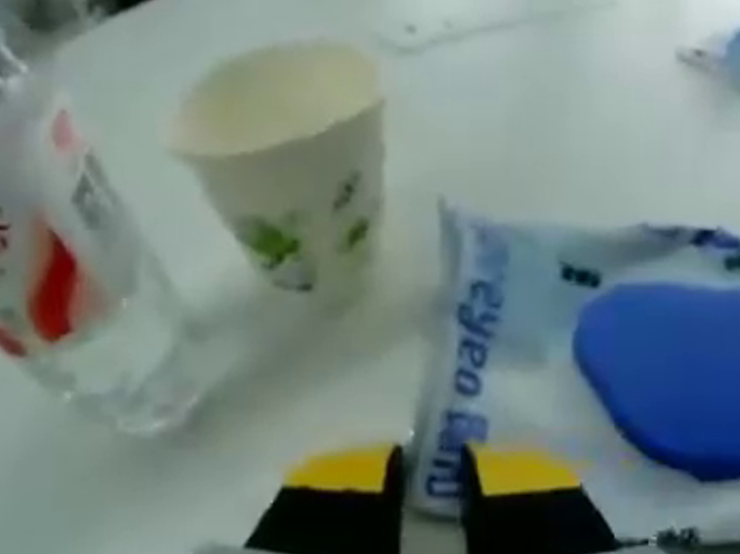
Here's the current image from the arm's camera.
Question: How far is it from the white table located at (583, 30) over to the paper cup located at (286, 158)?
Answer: 34.2 centimetres.

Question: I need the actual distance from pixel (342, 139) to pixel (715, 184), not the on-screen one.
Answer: 20.1 centimetres.

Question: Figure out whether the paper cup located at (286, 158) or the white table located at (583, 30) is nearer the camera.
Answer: The paper cup.

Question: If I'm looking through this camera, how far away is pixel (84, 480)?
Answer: 13.4 centimetres.

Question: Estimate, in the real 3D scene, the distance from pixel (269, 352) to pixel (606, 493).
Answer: 12.0 centimetres.

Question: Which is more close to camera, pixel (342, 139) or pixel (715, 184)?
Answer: Pixel (342, 139).

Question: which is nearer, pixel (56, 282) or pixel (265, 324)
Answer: Pixel (56, 282).

